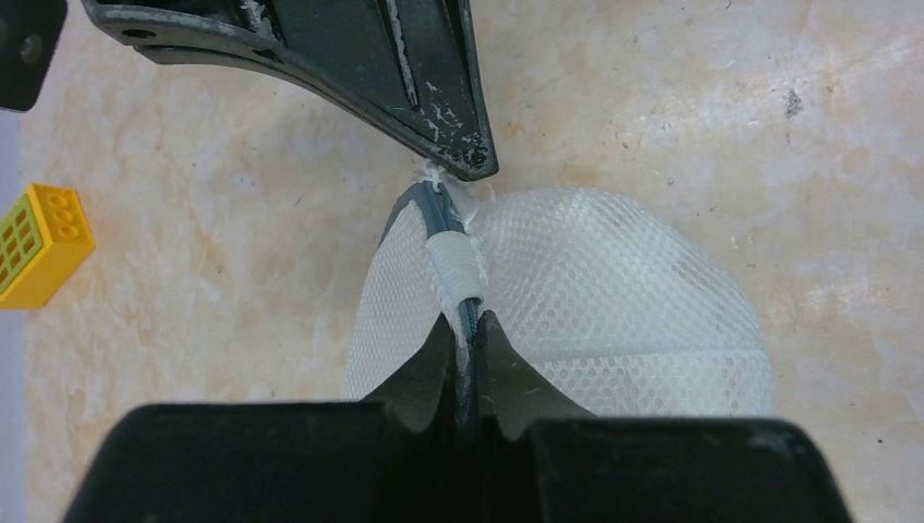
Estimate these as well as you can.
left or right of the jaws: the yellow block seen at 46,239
It's left for the yellow block seen at 46,239.
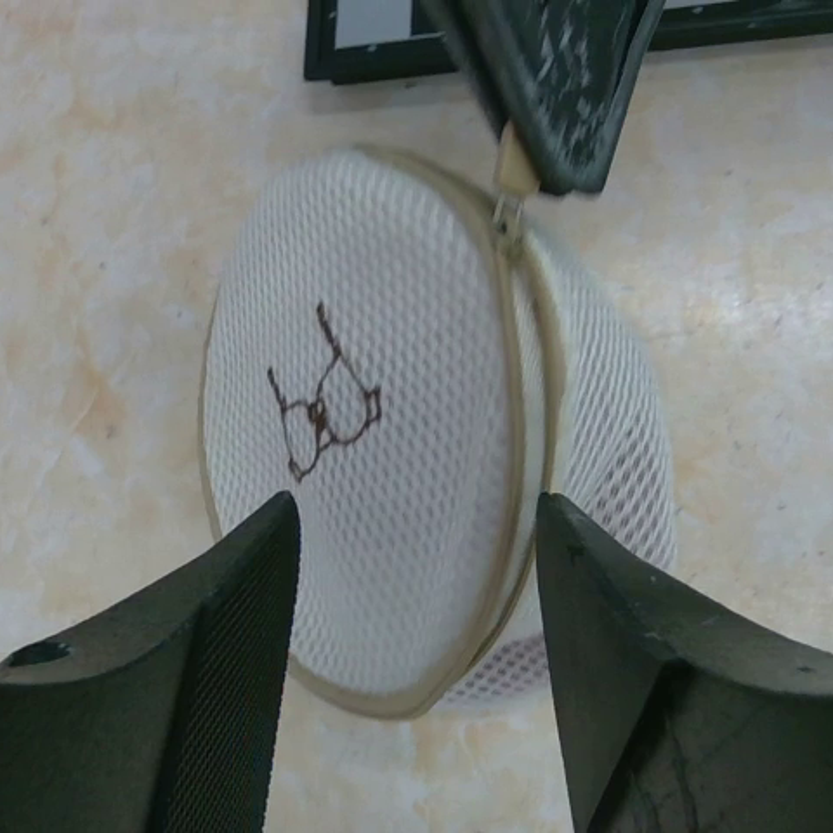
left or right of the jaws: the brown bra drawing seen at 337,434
It's left for the brown bra drawing seen at 337,434.
